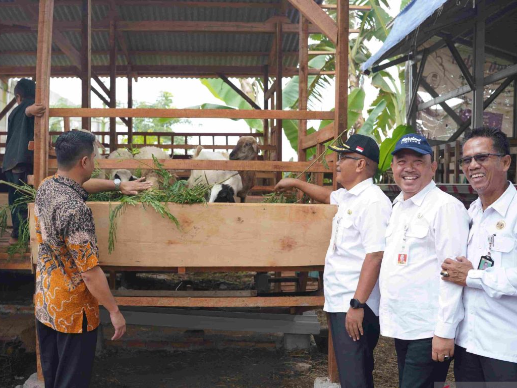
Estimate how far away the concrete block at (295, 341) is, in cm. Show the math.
Edge pixels: (283, 342), (310, 342)
True size ≈ 32.5 cm
Apparent size = 310 - 283 = 27 px
Focal length ≈ 500 px
Distance from the camera = focal length * true size / apparent size = 500 * 32.5 / 27 = 601.9 cm
